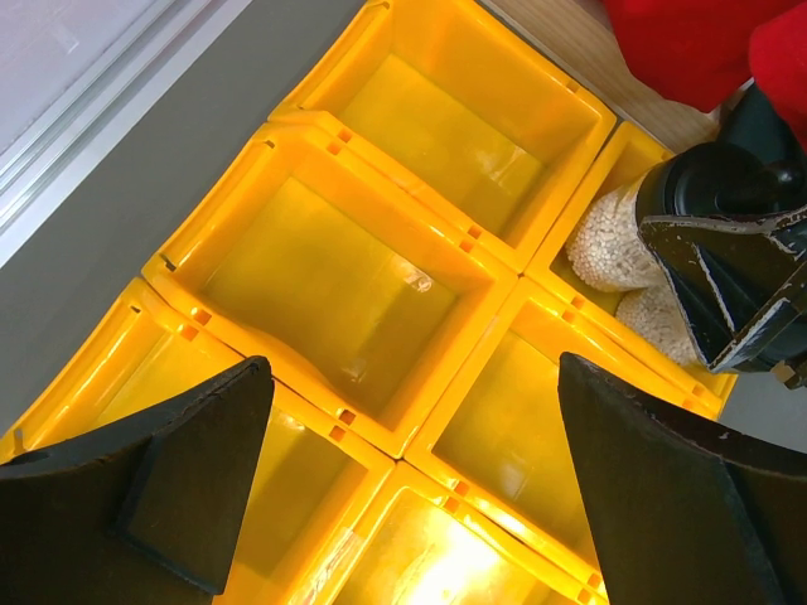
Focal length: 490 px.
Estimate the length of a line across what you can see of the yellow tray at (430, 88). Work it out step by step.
Physical span ≈ 17.6 cm
Edges: (339, 39), (575, 186)
Apparent span = sqrt((575 - 339)^2 + (186 - 39)^2) = 278 px
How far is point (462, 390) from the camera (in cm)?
26.1
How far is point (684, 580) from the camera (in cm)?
7.9
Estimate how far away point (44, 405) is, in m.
0.263
